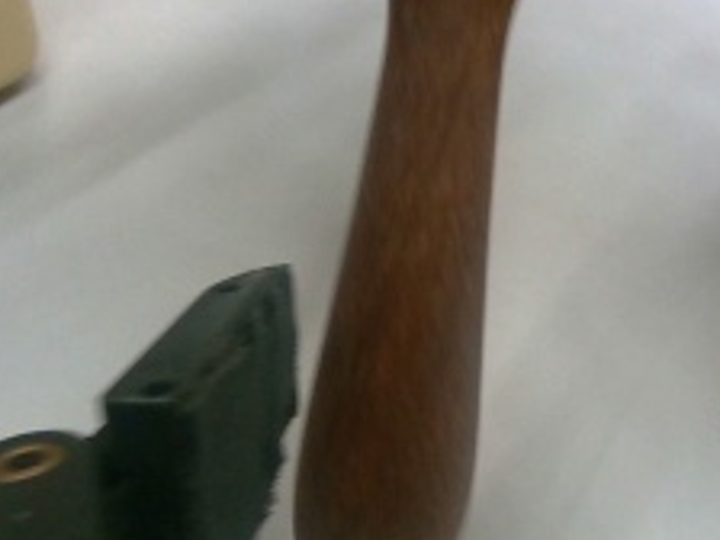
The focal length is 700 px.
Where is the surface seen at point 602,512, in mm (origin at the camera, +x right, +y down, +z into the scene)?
(60, 60, 164)

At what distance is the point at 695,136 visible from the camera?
0.861ft

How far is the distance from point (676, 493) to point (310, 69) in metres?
0.191

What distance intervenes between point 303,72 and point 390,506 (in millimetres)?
198

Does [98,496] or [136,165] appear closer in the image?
[98,496]

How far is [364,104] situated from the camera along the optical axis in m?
0.256

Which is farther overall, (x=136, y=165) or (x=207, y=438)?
(x=136, y=165)

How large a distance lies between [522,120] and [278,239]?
0.351 feet

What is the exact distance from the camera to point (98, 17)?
273mm

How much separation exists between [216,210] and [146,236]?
0.021 meters

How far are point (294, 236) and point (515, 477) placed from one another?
0.313 feet

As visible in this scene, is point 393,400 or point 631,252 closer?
point 393,400

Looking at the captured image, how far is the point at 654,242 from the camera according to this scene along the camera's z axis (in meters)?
0.223

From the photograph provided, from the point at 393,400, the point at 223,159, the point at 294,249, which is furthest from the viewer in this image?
the point at 223,159

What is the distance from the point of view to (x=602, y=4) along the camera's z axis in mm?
319

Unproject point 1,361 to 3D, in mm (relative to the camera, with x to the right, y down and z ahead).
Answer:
(-85, 22, 180)

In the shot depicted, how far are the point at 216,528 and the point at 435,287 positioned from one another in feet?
0.134

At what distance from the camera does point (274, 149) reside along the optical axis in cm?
23.6

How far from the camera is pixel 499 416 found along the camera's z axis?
179 millimetres

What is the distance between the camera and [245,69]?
0.261 m

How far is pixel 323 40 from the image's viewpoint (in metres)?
0.278

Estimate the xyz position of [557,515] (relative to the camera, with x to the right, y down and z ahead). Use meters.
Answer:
(0.048, 0.060, 0.163)

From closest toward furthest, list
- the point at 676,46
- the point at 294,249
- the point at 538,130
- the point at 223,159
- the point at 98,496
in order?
the point at 98,496, the point at 294,249, the point at 223,159, the point at 538,130, the point at 676,46
